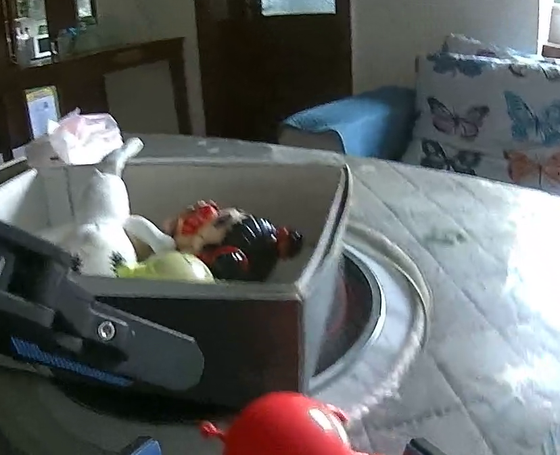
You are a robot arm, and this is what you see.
i need the depth for the quilted tabletop @ column 552, row 329 Answer: about 28.7 cm
depth from camera for the point at column 540, row 179 Answer: about 135.2 cm
The point at column 527, row 260 — depth? Answer: about 37.1 cm
is the camera less than 73 cm away from the point at column 34, row 211 Answer: yes
Q: distance between the point at column 266, row 117 and the point at column 371, row 243? Answer: about 239.1 cm
